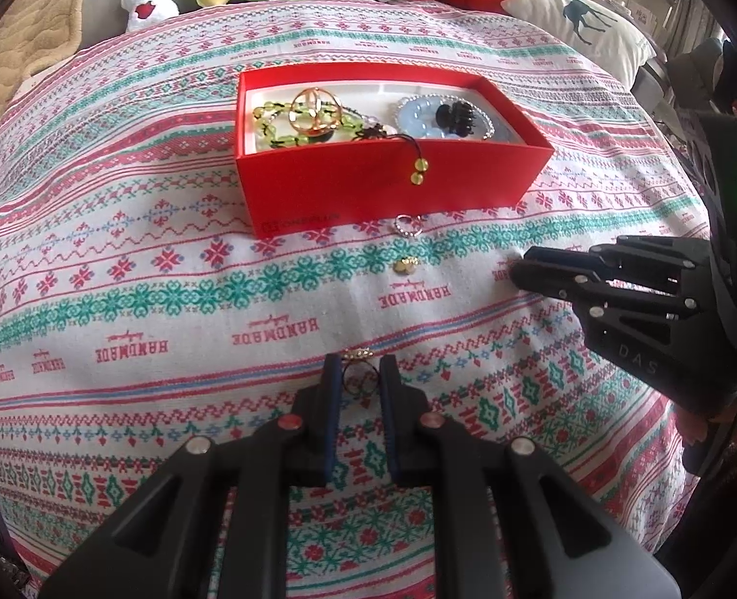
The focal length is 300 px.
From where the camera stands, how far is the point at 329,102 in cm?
15.3

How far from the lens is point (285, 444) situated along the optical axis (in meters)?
0.071

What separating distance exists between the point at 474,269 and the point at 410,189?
2.23 inches

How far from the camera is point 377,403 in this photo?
12.6 centimetres

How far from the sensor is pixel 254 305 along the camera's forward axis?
0.133 m

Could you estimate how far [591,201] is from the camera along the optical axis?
213mm

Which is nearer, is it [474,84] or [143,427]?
[143,427]

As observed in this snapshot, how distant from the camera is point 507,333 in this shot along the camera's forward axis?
14.8 centimetres

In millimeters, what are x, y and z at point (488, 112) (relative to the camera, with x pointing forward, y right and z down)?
(171, 86, -132)

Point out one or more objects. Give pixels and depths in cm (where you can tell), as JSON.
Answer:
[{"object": "red cardboard box", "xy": [371, 177], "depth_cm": 13.5}, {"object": "small gold charm", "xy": [404, 264], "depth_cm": 15.6}, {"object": "green bead bracelet", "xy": [268, 127]}, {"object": "small silver ring", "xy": [409, 224]}, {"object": "patterned cloth", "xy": [127, 285], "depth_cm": 11.5}, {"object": "gold openwork ring", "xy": [315, 110]}]

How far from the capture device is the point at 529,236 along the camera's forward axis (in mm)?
180

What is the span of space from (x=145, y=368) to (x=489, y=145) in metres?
0.196

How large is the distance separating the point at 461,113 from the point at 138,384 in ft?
0.746

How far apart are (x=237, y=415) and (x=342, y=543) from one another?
2.68 inches

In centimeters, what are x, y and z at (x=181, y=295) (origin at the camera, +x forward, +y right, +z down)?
(12.4, -8.9, -0.1)

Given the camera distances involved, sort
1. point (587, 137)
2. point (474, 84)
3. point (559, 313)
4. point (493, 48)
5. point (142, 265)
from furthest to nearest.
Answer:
point (493, 48)
point (587, 137)
point (474, 84)
point (559, 313)
point (142, 265)

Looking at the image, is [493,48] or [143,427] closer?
[143,427]

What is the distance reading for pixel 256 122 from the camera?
12.9cm
